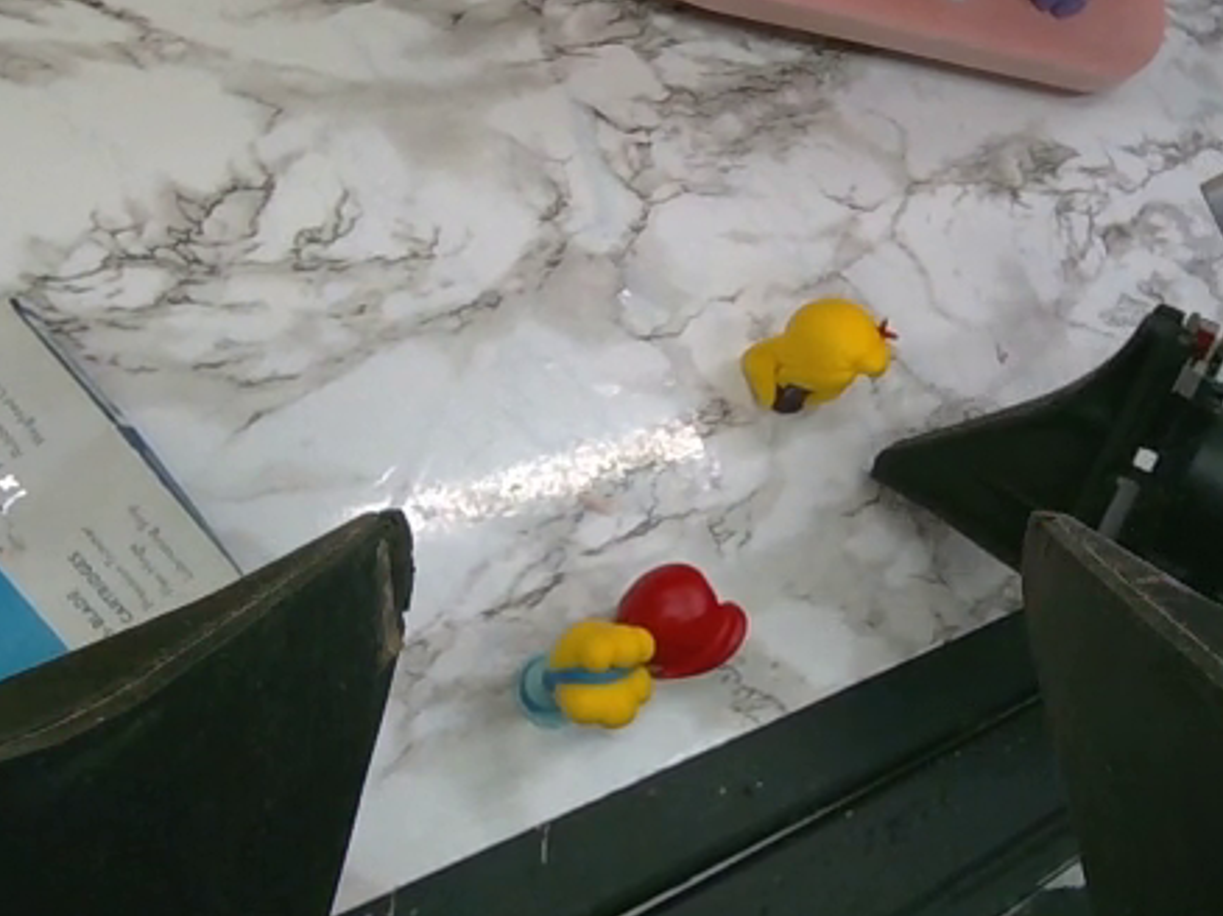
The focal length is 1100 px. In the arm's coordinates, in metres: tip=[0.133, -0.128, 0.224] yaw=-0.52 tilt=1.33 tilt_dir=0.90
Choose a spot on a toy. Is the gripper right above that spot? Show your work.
Toy: at (827, 344)
Spot straight below the gripper: (368, 726)
Error right in the image ≈ 0.129 m
Error up in the image ≈ 0.134 m
Image right, in the arm's axes = (cos(yaw), sin(yaw)) = (cos(-0.52), sin(-0.52)) = (0.868, -0.497)
Image up, in the arm's axes = (-sin(yaw), cos(yaw)) = (0.497, 0.868)
Move = error right × image right + error up × image up = 0.129 × (0.868, -0.497) + 0.134 × (0.497, 0.868) = (0.179, 0.052) m
New position = tip + move = (0.133, -0.128) + (0.179, 0.052) = (0.312, -0.076) m
Length of the move = √(0.179² + 0.052²) = 0.186 m
Lined up (within 0.02 m)? 0.186 ≥ 0.02, so no
